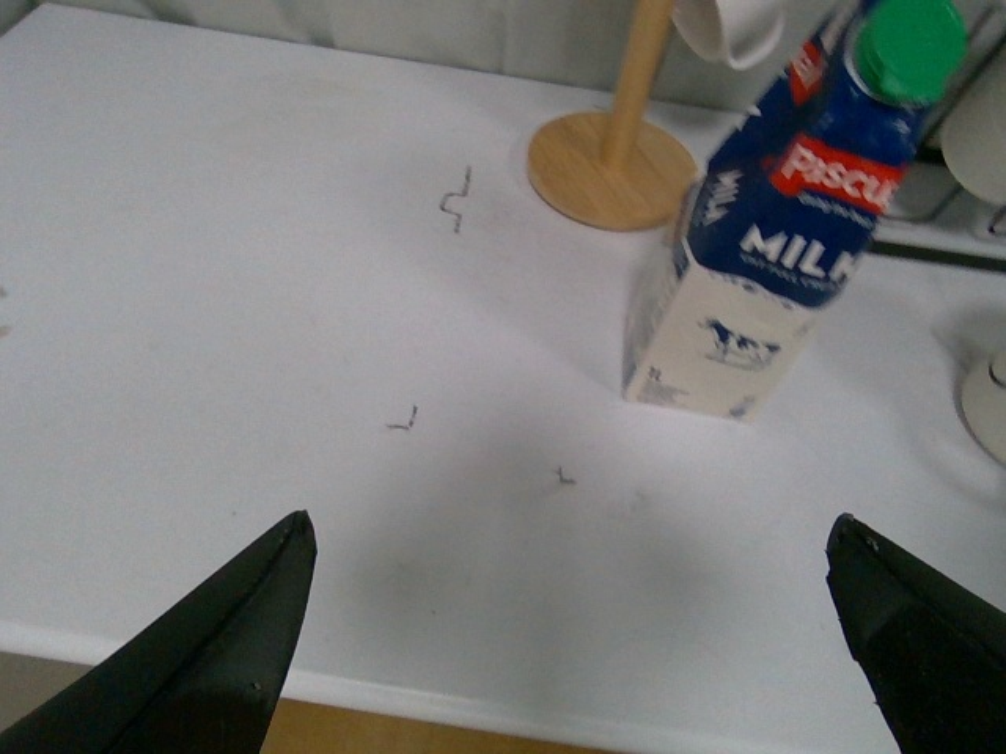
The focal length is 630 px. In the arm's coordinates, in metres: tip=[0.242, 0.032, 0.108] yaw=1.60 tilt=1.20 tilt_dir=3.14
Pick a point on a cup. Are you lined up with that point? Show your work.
Cup: at (734, 32)
Going straight down, the gripper lands at: (470, 734)
Offset right in the picture ~ 0.126 m
Offset up in the picture ~ 0.339 m
Picture right, in the arm's axes = (cos(yaw), sin(yaw)) = (cos(1.60), sin(1.60)) = (-0.029, 1.000)
Picture up, in the arm's axes = (-sin(yaw), cos(yaw)) = (-1.000, -0.029)
Move = offset right * picture right + offset up * picture up = 0.126 * (-0.029, 1.000) + 0.339 * (-1.000, -0.029) = (-0.343, 0.116) m
New position = tip + move = (0.242, 0.032) + (-0.343, 0.116) = (-0.101, 0.148) m
Distance to move = sqrt((-0.343)**2 + 0.116**2) = 0.362 m
Lined up (within 0.02 m)? 0.362 >= 0.02, so no
